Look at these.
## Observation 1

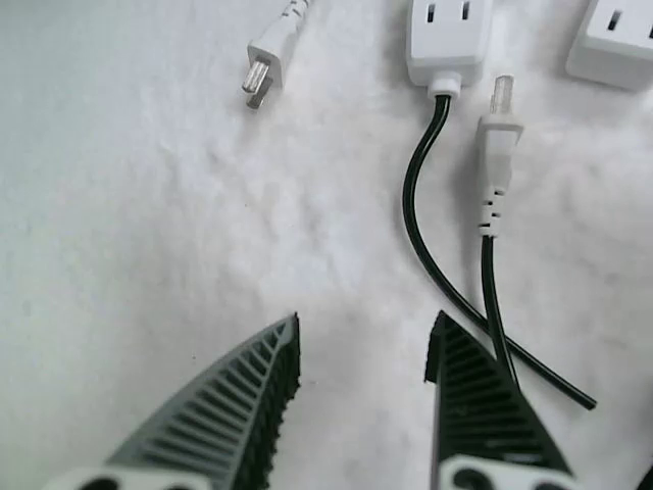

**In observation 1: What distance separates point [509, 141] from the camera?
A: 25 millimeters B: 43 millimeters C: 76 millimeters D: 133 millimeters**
D

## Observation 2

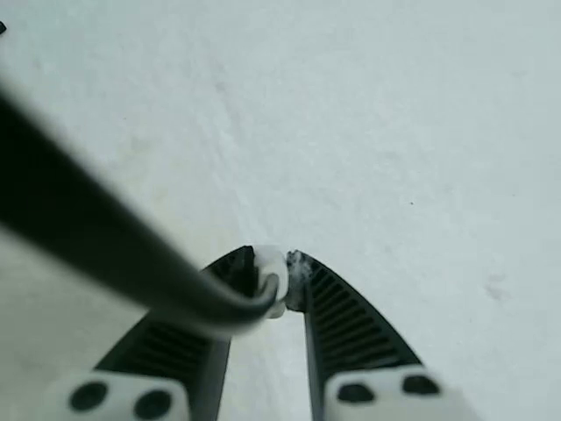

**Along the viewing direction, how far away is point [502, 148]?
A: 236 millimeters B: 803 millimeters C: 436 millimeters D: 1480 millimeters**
A

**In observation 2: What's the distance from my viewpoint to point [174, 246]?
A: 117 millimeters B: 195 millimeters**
B

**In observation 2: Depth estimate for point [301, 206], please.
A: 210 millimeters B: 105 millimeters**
A

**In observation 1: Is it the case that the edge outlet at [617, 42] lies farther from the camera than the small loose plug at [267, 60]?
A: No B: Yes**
A

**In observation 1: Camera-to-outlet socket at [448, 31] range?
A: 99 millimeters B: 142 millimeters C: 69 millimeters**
B

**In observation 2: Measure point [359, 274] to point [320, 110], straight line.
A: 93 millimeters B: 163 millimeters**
A

